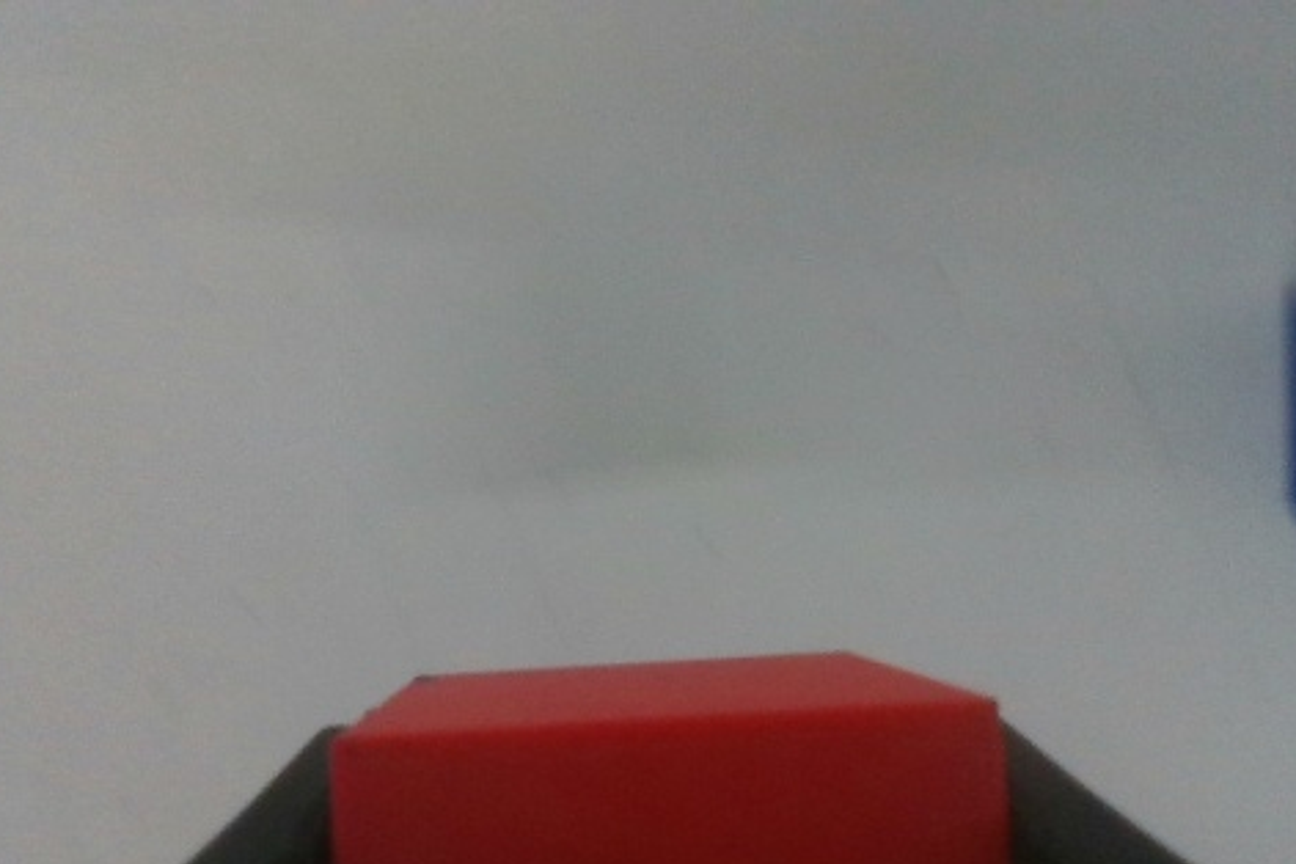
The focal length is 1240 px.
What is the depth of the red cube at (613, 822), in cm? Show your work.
Actual size ≈ 5.2 cm
Opposite edges: (334, 822), (1008, 822)
Size in the image = 1008 − 334 = 674 px
Depth = focal length × actual size ÷ size in the image = 1240 × 5.2 ÷ 674 = 9.6 cm
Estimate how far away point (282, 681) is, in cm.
21.8
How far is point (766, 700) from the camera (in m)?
0.10
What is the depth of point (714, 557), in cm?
23.8
